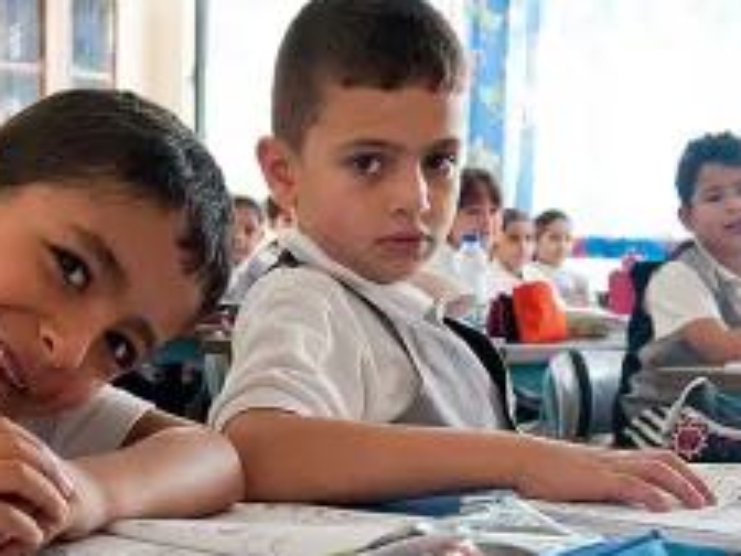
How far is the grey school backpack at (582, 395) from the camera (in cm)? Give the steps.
Edges: (582, 350), (582, 442)
Real span ≈ 13.3 cm
Span in pixels = 442 − 350 = 92 px
Focal length ≈ 1700 px
Distance from the camera = focal length × real span ÷ span in pixels = 1700 × 13.3 ÷ 92 = 245.8 cm
